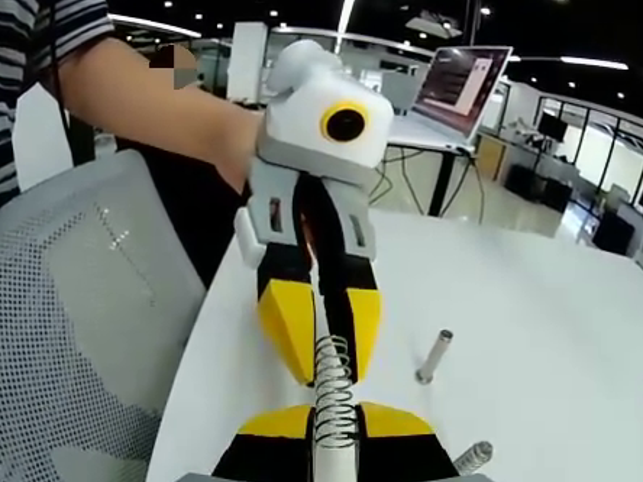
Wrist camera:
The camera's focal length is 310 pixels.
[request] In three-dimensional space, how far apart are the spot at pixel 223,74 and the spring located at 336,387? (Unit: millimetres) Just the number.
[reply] 5738
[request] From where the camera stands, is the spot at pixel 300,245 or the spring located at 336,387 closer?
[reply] spring located at 336,387
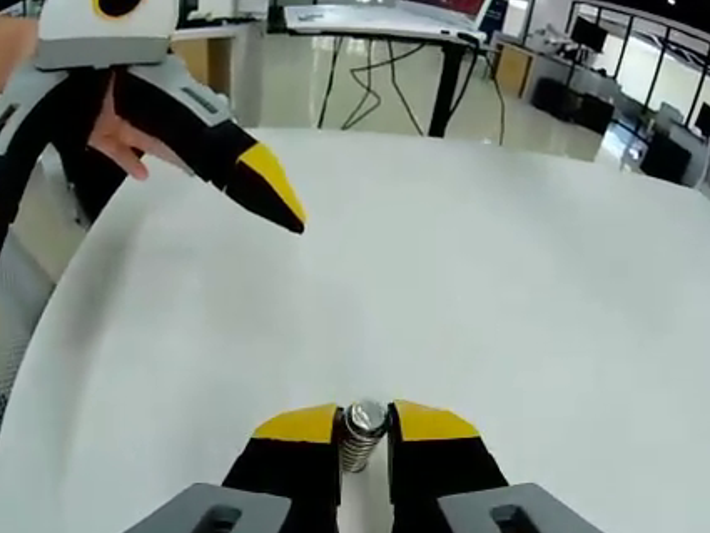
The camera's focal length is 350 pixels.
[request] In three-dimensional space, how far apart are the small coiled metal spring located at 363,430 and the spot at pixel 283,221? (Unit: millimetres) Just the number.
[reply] 101
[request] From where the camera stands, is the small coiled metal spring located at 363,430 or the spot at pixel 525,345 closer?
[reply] small coiled metal spring located at 363,430
